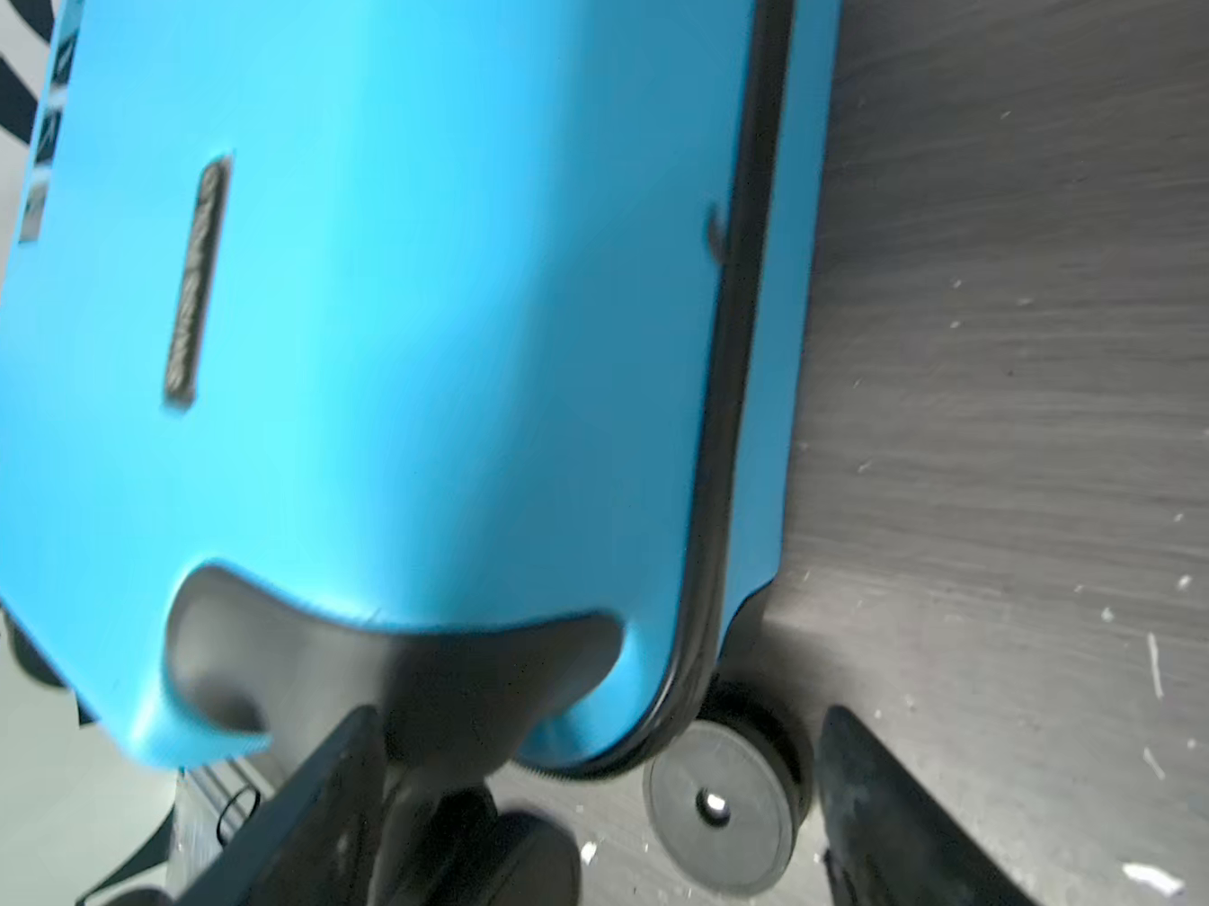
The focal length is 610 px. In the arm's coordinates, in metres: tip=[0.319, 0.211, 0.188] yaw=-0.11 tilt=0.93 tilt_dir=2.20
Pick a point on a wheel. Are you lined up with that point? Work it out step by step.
Wheel: at (727, 783)
Going straight down, the gripper lands at: (918, 592)
Error right in the image ≈ -0.071 m
Error up in the image ≈ -0.072 m
Image right, in the arm's axes = (cos(yaw), sin(yaw)) = (cos(-0.11), sin(-0.11)) = (0.994, -0.110)
Image up, in the arm's axes = (-sin(yaw), cos(yaw)) = (0.110, 0.994)
Move = error right × image right + error up × image up = -0.071 × (0.994, -0.110) + (-0.072) × (0.110, 0.994) = (-0.078, -0.064) m
New position = tip + move = (0.319, 0.211) + (-0.078, -0.064) = (0.241, 0.147) m
Distance to move = √((-0.078)² + (-0.064)²) = 0.101 m
Lined up (within 0.02 m)? 0.101 ≥ 0.02, so no
